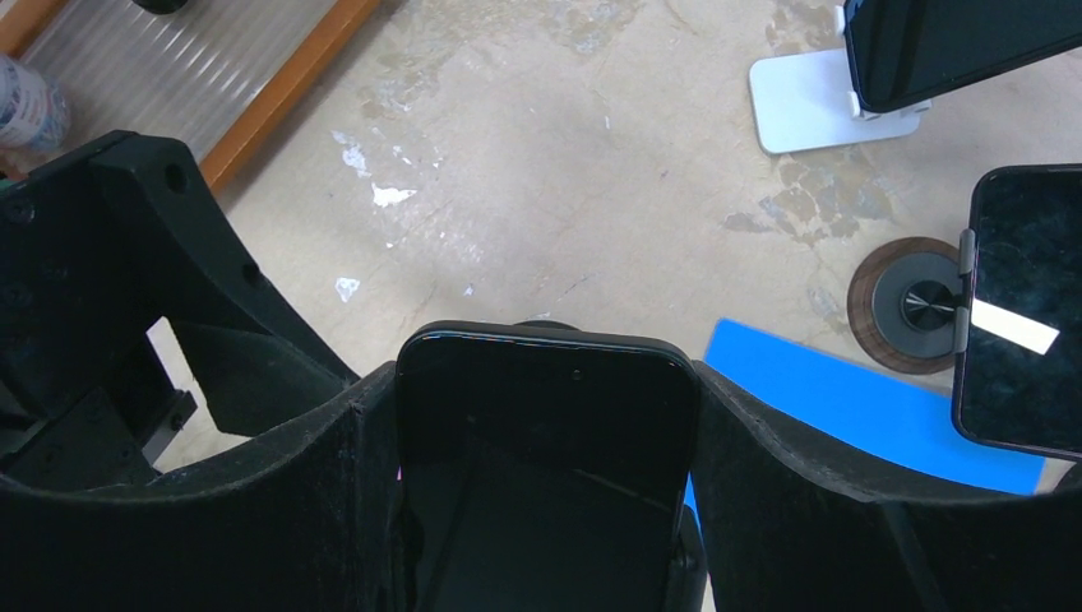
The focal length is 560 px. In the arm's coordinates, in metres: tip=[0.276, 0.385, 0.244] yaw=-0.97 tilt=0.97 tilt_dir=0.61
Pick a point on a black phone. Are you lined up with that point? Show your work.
Black phone: at (1020, 360)
Where the gripper would land if it went straight down: (545, 371)
Error right in the image ~ 0.242 m
Error up in the image ~ 0.001 m
Image right, in the arm's axes = (cos(yaw), sin(yaw)) = (cos(-0.97), sin(-0.97)) = (0.565, -0.825)
Image up, in the arm's axes = (-sin(yaw), cos(yaw)) = (0.825, 0.565)
Move = error right * image right + error up * image up = 0.242 * (0.565, -0.825) + 0.001 * (0.825, 0.565) = (0.138, -0.199) m
New position = tip + move = (0.276, 0.385) + (0.138, -0.199) = (0.414, 0.186) m
Length of the move = sqrt(0.138**2 + (-0.199)**2) = 0.242 m
Lined up (within 0.02 m)? 0.242 >= 0.02, so no
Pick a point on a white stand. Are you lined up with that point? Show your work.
White stand: at (809, 114)
Where the gripper would land if it went straight down: (545, 371)
Error right in the image ~ 0.173 m
Error up in the image ~ 0.168 m
Image right, in the arm's axes = (cos(yaw), sin(yaw)) = (cos(-0.97), sin(-0.97)) = (0.565, -0.825)
Image up, in the arm's axes = (-sin(yaw), cos(yaw)) = (0.825, 0.565)
Move = error right * image right + error up * image up = 0.173 * (0.565, -0.825) + 0.168 * (0.825, 0.565) = (0.236, -0.048) m
New position = tip + move = (0.276, 0.385) + (0.236, -0.048) = (0.512, 0.337) m
Length of the move = sqrt(0.236**2 + (-0.048)**2) = 0.241 m
Lined up (within 0.02 m)? 0.241 >= 0.02, so no
